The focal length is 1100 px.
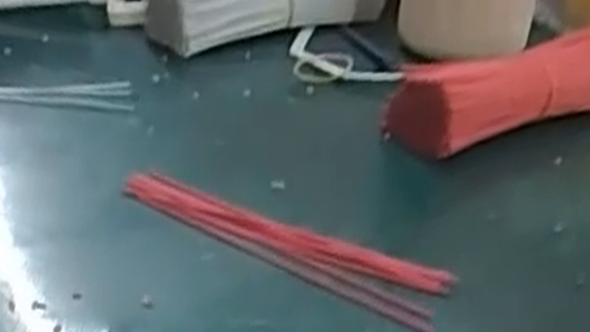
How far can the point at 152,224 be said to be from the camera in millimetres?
437

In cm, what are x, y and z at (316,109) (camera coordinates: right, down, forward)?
(1.1, -2.8, 55.5)

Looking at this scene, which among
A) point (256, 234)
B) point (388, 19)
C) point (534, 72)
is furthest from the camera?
point (388, 19)

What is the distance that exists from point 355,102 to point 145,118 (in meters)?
0.102

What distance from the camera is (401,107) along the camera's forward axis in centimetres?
47.0

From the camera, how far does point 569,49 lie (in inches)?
19.56

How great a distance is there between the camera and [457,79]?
1.516ft

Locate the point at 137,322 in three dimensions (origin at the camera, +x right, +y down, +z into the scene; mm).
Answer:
(-53, 52, 363)

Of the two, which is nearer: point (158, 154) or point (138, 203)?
point (138, 203)

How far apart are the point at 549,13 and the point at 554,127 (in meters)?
0.076

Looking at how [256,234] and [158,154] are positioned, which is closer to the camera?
[256,234]

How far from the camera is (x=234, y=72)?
22.76 inches

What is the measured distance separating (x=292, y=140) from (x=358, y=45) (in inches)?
2.35

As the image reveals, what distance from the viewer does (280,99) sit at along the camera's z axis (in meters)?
0.571

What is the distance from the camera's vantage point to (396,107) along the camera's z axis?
0.471 m

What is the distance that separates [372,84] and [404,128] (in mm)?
58

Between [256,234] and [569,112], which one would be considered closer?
[256,234]

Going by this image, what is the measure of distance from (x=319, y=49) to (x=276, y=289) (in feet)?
0.699

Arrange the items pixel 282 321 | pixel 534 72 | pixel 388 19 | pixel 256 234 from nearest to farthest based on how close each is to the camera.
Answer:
pixel 282 321, pixel 256 234, pixel 534 72, pixel 388 19

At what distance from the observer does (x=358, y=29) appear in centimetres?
57.2

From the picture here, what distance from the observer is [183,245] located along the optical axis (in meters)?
0.418

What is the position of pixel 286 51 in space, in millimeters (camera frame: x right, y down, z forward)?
(-5, -60, 579)

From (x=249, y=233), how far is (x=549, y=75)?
15.3 centimetres
